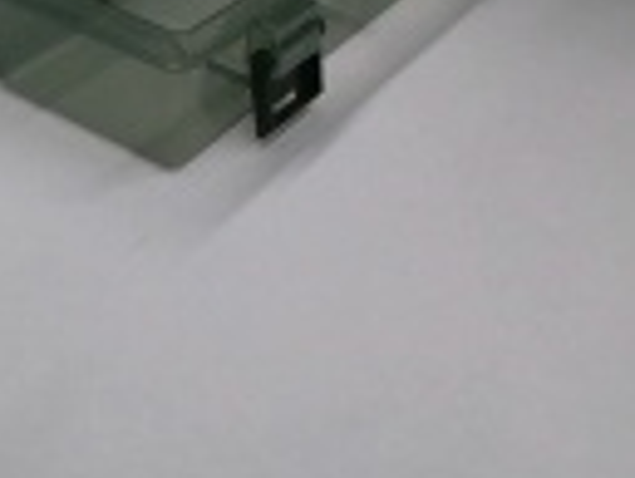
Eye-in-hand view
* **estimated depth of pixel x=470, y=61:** 13.1 inches.
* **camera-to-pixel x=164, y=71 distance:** 9.8 inches.
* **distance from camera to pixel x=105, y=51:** 10.5 inches.
